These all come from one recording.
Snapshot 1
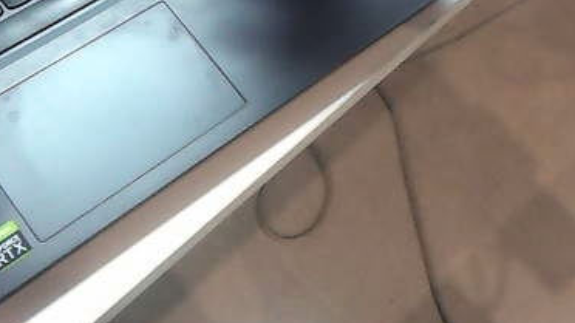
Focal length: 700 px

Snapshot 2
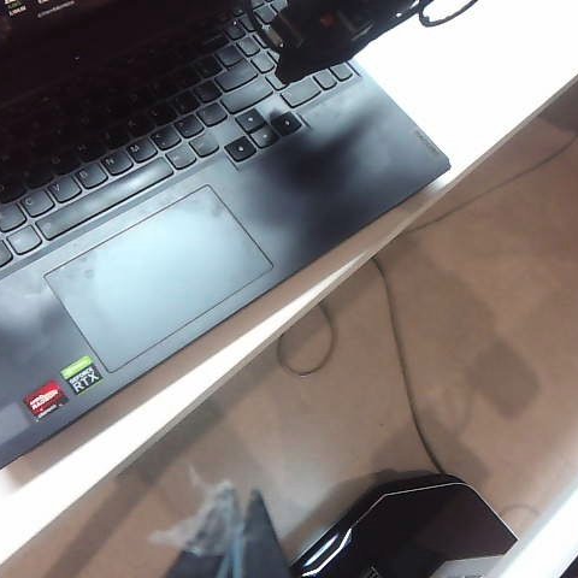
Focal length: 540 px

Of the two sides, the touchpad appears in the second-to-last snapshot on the left.
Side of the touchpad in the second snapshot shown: left.
